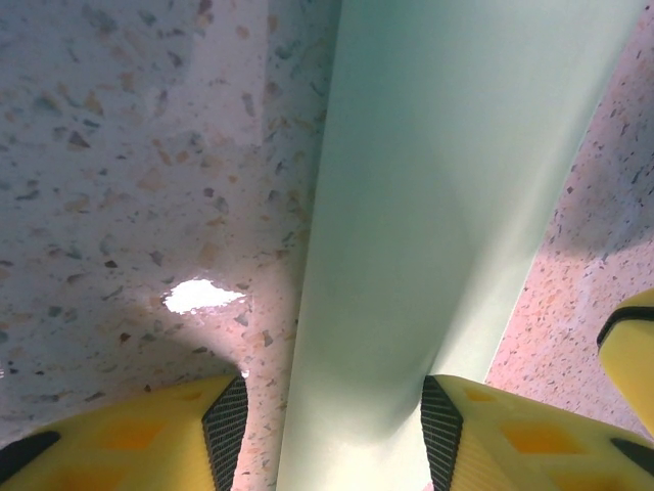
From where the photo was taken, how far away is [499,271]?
11.8 cm

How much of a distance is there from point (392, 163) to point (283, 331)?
0.044 metres

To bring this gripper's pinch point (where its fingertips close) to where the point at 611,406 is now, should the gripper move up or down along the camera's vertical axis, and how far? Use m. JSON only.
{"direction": "down", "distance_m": 0.068}

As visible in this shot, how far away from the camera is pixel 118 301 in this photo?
6.9cm

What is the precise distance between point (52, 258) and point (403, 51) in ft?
0.222

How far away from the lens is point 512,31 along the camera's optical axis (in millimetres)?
80

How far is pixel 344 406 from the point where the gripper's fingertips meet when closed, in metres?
0.020

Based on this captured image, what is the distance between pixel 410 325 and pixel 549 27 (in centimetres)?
7.6

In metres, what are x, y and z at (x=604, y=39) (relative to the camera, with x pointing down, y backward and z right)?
(-0.049, -0.094, 0.066)

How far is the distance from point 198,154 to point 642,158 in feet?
0.454

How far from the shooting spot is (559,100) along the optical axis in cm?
9.6

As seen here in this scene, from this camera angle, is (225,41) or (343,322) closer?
(225,41)

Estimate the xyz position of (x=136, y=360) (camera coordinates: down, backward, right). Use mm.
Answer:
(22, -76, -37)

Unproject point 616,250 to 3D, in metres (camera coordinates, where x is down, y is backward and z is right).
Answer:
(0.002, -0.150, 0.110)

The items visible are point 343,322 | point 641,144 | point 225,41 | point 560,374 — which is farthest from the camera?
point 560,374

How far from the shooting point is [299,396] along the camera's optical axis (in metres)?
0.101

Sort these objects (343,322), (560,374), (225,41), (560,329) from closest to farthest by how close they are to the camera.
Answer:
(225,41) → (343,322) → (560,329) → (560,374)

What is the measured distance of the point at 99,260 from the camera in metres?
0.064

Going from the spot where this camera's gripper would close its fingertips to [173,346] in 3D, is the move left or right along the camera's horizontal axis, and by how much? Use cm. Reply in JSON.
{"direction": "left", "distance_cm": 3.2}

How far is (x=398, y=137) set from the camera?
0.078 meters

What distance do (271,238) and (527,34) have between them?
0.223ft

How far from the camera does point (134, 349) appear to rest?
75mm

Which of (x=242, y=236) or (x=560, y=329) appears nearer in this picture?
(x=242, y=236)

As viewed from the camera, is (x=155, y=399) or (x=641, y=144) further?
(x=641, y=144)

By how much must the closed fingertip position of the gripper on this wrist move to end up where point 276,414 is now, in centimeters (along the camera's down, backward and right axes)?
(1.0, -1.0, -1.4)

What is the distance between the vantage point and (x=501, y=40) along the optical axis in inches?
3.13

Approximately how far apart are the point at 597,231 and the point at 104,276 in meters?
0.148
